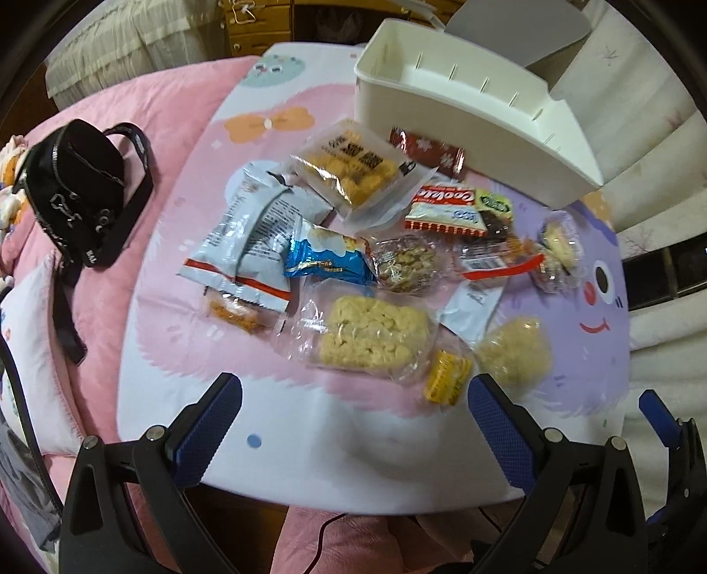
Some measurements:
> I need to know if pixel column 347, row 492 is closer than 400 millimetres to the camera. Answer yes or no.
Yes.
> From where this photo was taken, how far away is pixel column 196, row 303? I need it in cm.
20.1 centimetres.
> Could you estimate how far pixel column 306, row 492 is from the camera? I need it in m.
0.186 metres.
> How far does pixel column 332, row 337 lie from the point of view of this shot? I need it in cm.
19.4 centimetres.
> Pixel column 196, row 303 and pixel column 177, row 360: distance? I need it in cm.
5.1 centimetres.
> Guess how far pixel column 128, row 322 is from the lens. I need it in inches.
7.3 inches.
